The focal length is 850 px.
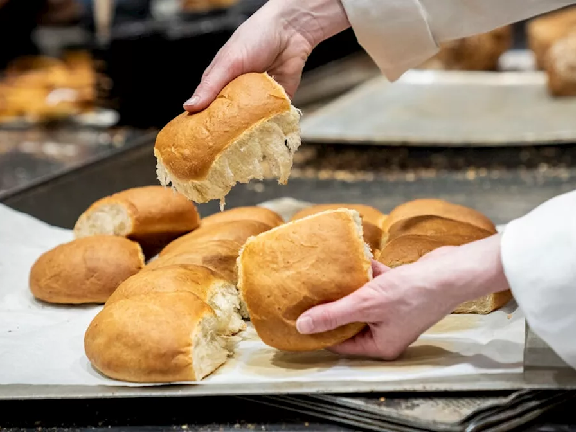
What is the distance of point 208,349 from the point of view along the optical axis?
160 cm

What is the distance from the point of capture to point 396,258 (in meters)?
1.86

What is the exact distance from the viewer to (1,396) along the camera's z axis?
4.90 ft

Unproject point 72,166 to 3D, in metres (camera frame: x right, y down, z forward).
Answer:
(-0.80, -0.18, 3.14)

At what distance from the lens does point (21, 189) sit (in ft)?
9.30

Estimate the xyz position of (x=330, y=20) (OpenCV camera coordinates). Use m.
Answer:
(0.11, -0.50, 2.17)

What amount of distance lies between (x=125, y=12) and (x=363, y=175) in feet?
10.8

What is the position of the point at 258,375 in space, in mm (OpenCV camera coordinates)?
(-55, 292, 1563)

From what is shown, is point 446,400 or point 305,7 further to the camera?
point 305,7

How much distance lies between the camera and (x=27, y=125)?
438cm

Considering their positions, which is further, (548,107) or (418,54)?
(548,107)

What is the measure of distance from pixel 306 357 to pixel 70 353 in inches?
19.1

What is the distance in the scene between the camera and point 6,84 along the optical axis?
192 inches

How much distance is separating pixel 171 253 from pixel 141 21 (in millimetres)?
3203

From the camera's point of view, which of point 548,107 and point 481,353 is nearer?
point 481,353

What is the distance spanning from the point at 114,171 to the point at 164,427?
1863 millimetres

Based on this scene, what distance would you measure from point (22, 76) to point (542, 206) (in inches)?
165

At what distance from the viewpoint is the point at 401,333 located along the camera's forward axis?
1.50 meters

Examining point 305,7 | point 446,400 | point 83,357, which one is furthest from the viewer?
point 305,7

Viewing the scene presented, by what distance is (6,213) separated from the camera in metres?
2.54

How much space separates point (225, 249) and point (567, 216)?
33.6 inches

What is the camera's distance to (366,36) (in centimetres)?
223

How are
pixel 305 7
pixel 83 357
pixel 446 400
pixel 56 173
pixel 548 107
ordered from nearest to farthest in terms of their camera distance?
pixel 446 400, pixel 83 357, pixel 305 7, pixel 56 173, pixel 548 107
